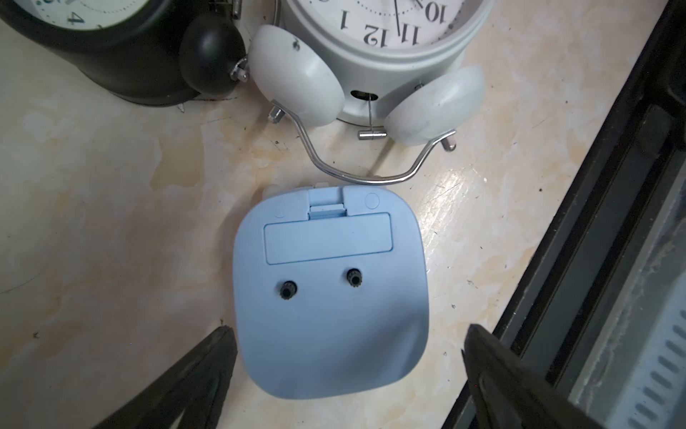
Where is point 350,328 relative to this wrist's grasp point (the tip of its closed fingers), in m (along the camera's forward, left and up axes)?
(0.015, -0.002, -0.002)

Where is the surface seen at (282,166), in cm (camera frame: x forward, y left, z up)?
(14.8, 3.9, 2.3)

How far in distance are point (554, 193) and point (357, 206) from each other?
5.79 inches

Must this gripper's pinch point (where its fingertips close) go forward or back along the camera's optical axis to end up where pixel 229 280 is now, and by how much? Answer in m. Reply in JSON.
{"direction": "forward", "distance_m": 0.048}

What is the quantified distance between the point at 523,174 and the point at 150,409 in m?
0.21

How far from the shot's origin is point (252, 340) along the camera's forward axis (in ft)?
0.35

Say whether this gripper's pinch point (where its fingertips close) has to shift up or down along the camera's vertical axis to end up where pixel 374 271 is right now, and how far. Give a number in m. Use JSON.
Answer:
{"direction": "up", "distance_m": 0.022}

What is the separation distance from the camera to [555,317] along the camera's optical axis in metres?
0.16

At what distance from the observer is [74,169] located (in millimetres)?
136

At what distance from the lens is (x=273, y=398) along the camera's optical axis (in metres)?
0.14

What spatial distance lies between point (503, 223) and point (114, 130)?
0.811 ft

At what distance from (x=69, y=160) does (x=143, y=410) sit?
14.9 cm

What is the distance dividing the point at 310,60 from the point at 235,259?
0.09 m

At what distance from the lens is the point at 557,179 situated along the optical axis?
0.542 feet

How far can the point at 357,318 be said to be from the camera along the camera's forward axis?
0.11 meters

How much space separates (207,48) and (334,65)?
0.06 m

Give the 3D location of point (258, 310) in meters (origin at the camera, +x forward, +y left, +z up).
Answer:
(0.107, 0.039, -0.044)

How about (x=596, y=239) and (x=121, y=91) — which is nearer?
(x=121, y=91)

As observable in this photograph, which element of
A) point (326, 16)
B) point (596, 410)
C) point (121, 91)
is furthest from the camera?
point (596, 410)

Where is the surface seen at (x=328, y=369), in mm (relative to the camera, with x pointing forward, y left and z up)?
(108, 8, -70)

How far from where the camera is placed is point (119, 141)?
0.457 ft

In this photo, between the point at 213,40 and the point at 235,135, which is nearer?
the point at 213,40

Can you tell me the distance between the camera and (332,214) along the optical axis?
11.5cm

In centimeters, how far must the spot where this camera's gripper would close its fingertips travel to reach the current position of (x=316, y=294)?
2.3

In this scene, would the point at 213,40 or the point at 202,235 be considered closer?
the point at 213,40

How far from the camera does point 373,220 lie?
115mm

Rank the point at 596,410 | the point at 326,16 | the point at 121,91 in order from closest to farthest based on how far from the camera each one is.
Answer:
the point at 326,16
the point at 121,91
the point at 596,410
